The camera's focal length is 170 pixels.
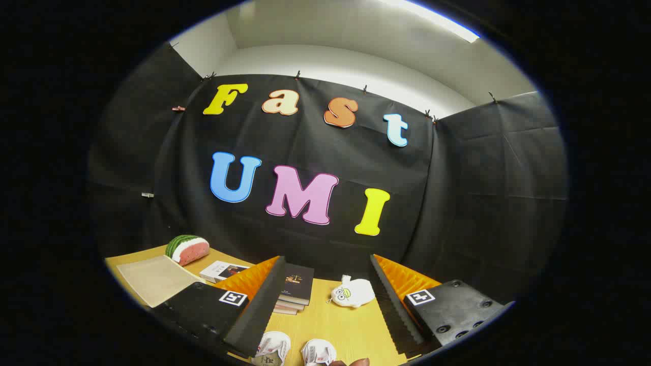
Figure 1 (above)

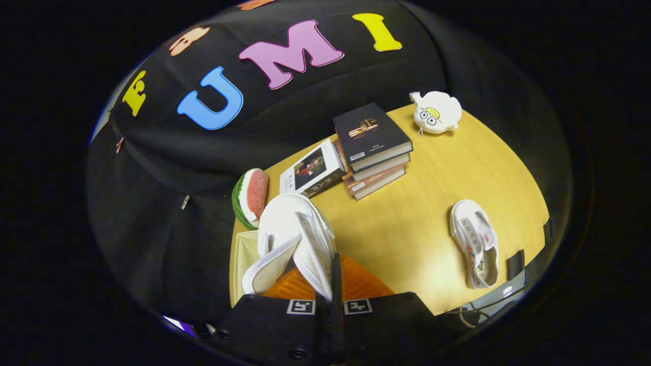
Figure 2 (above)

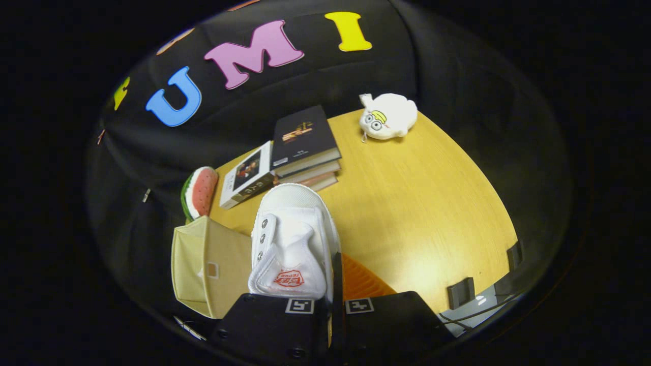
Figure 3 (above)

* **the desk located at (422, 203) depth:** 33.0 centimetres
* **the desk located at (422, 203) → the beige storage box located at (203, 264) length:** 47.1 centimetres
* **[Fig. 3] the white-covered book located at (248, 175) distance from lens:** 47.8 centimetres
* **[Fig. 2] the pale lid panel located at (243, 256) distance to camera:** 36.5 centimetres
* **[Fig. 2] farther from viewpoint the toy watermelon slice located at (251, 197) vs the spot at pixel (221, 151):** the spot at pixel (221, 151)
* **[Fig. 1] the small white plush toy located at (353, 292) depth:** 52.3 centimetres
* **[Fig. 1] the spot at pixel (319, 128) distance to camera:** 94.0 centimetres
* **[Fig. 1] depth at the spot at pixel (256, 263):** 85.6 centimetres
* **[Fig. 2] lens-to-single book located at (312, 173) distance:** 52.6 centimetres
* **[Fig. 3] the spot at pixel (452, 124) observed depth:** 66.8 centimetres
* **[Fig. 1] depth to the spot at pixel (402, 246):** 97.2 centimetres
